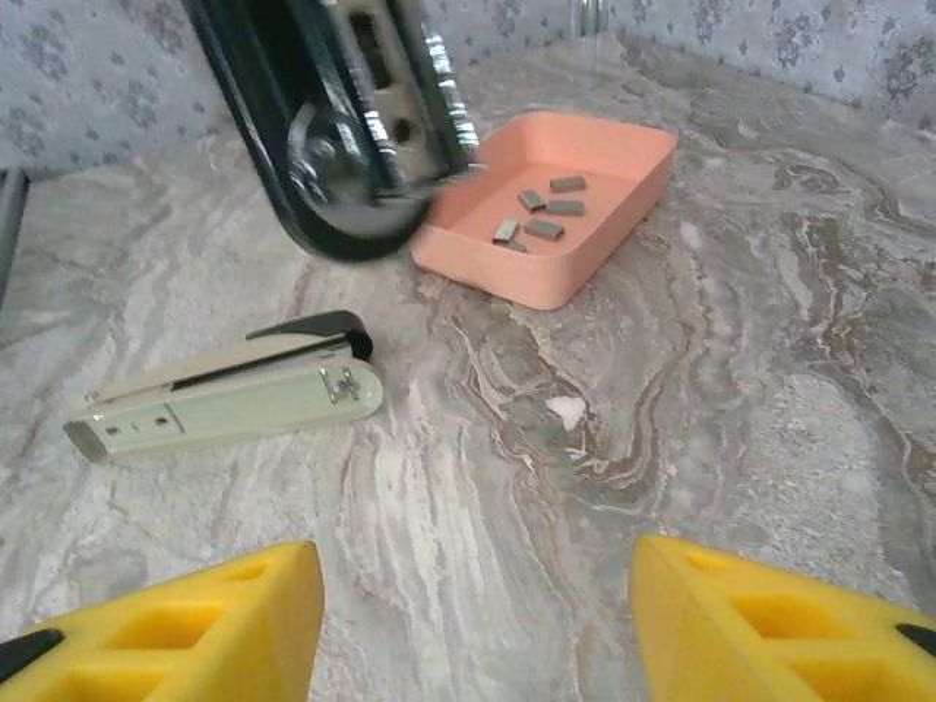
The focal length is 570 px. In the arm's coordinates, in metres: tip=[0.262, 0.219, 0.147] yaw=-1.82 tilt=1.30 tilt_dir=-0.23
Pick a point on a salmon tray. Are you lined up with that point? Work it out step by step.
Salmon tray: at (481, 263)
Where the gripper would land if it went straight down: below the image
Gap right in the image ≈ 0.000 m
Gap up in the image ≈ 0.243 m
Image right, in the arm's axes = (cos(yaw), sin(yaw)) = (cos(-1.82), sin(-1.82)) = (-0.247, -0.969)
Image up, in the arm's axes = (-sin(yaw), cos(yaw)) = (0.969, -0.247)
Move = gap right · image right + gap up · image up = 0.000 · (-0.247, -0.969) + 0.243 · (0.969, -0.247) = (0.235, -0.060) m
Goal = tip + move = (0.262, 0.219) + (0.235, -0.060) = (0.497, 0.159) m
Length of the move = √(0.235² + (-0.060)²) = 0.243 m
Lined up (within 0.02 m)? 0.243 ≥ 0.02, so no
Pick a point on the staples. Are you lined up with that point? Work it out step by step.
Staples: at (541, 231)
Where the gripper would land if it went straight down: below the image
Gap right in the image ≈ 0.042 m
Gap up in the image ≈ 0.306 m
Image right, in the arm's axes = (cos(yaw), sin(yaw)) = (cos(-1.82), sin(-1.82)) = (-0.247, -0.969)
Image up, in the arm's axes = (-sin(yaw), cos(yaw)) = (0.969, -0.247)
Move = gap right · image right + gap up · image up = 0.042 · (-0.247, -0.969) + 0.306 · (0.969, -0.247) = (0.286, -0.116) m
Goal = tip + move = (0.262, 0.219) + (0.286, -0.116) = (0.548, 0.103) m
Length of the move = √(0.286² + (-0.116)²) = 0.309 m
Lined up (within 0.02 m)? 0.309 ≥ 0.02, so no
